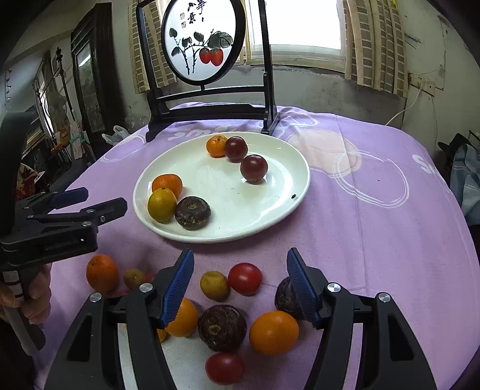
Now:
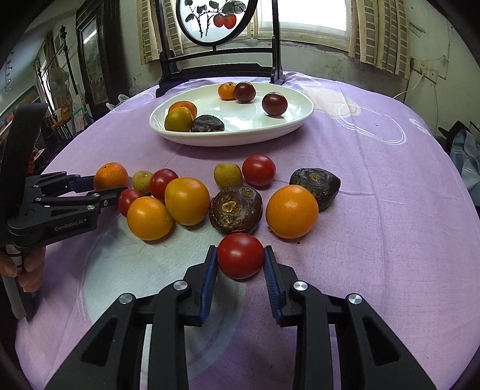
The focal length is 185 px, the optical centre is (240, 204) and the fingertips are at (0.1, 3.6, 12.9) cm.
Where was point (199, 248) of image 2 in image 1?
[193, 353]
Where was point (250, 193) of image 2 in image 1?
[233, 318]
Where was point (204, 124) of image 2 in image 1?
[188, 212]
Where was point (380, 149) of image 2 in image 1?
[380, 220]
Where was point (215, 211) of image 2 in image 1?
[203, 330]
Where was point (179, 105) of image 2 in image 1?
[162, 182]
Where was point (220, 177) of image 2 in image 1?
[207, 291]
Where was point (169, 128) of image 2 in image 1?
[153, 214]
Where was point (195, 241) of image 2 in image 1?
[189, 347]
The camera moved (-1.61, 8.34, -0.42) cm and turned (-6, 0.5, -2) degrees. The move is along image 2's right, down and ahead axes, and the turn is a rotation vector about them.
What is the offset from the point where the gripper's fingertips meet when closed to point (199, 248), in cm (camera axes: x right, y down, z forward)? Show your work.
Match in image 1: (193, 353)
Lens distortion: too large to triangulate
Depth by eye ~ 13.7 cm
Right of the camera ~ -3.2 cm
Down from the camera ~ 3.4 cm
Offset = (right, down, depth) - fingertips = (-3.2, 3.4, 13.7) - (0.1, 3.6, 12.9) = (-3.3, -0.2, 0.8) cm
Is that point where the fingertips would close? maybe
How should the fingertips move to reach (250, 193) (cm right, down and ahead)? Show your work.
Match in image 1: (233, 318)
Lens distortion: too large to triangulate
Depth by eye ~ 13.8 cm
Right of the camera = (x - centre x) * depth / focal length = (250 - 240) * 13.8 / 185 = 0.7 cm
Down from the camera = (y - centre y) * depth / focal length = (193 - 204) * 13.8 / 185 = -0.8 cm
Offset = (right, down, depth) - fingertips = (0.7, -0.8, 13.8) - (0.1, 3.6, 12.9) = (0.6, -4.4, 0.9) cm
Is that point where the fingertips would close? no
